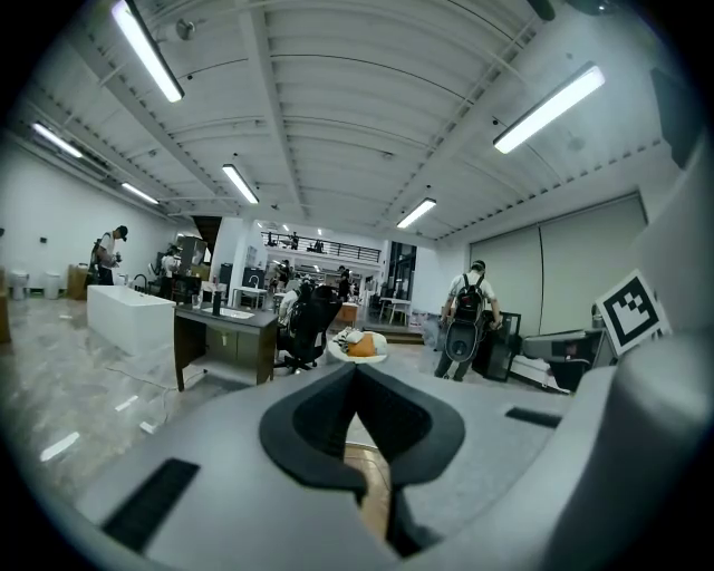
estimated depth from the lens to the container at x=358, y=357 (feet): 6.7
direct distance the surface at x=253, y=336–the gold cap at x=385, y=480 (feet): gold cap not found
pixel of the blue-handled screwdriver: not visible
